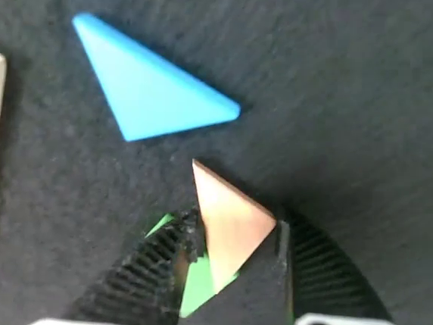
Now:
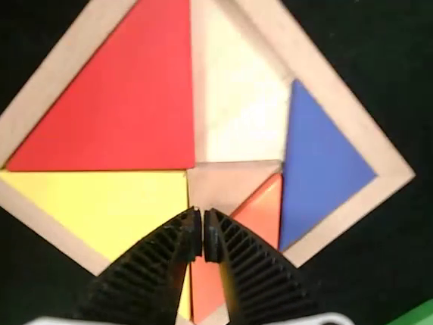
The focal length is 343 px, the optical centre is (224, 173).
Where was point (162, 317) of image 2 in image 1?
on the gripper
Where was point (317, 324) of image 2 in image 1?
on the gripper
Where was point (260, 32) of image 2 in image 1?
out of view
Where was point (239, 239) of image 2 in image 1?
on the gripper
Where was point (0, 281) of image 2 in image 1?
out of view
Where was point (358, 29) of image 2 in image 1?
out of view
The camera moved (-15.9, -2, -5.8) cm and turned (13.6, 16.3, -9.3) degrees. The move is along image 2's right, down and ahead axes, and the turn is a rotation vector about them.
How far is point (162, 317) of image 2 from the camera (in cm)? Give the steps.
Match in image 1: it moves with the camera, so can't triangulate
Depth by eye ≈ 8.9 cm
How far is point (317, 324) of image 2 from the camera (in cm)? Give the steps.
Match in image 1: it moves with the camera, so can't triangulate
Depth by eye ≈ 7.7 cm
